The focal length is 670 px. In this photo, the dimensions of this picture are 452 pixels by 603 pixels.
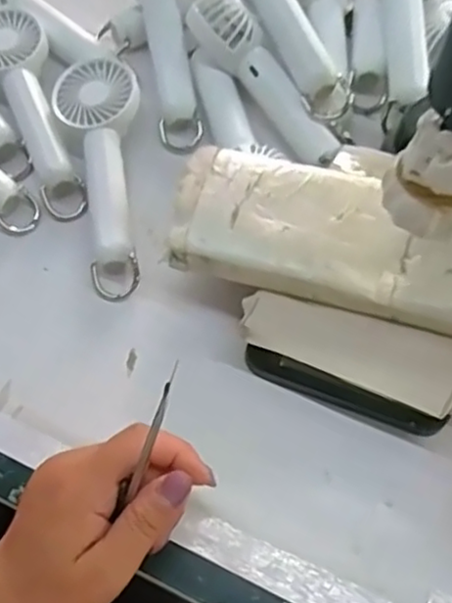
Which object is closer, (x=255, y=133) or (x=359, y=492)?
(x=359, y=492)

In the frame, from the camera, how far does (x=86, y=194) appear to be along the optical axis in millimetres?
439

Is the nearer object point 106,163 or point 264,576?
point 264,576

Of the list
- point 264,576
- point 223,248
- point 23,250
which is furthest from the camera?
point 23,250

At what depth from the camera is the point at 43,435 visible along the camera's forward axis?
0.375m

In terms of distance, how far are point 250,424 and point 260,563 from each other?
0.251ft

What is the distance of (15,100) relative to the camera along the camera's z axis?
462 mm

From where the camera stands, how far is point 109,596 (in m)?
0.289

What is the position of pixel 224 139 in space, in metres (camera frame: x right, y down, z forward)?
(-0.002, -0.106, 0.460)

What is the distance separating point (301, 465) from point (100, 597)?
134 mm

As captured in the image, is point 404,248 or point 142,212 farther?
point 142,212

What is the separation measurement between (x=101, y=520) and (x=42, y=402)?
11.3cm

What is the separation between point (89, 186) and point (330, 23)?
204mm

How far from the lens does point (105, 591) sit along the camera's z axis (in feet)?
0.938

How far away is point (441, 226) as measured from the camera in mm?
313

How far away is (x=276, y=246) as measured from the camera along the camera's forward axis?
14.68 inches

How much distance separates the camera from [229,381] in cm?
38.6

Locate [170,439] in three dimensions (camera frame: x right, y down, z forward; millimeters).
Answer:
(-26, 64, 307)

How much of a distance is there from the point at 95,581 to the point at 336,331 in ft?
0.605

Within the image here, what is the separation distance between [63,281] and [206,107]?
0.512ft

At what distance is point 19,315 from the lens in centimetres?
40.7

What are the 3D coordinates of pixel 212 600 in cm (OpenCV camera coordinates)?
(-0.6, 15.4, 32.8)

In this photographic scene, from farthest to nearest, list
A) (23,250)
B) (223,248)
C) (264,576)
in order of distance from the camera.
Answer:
(23,250) → (223,248) → (264,576)
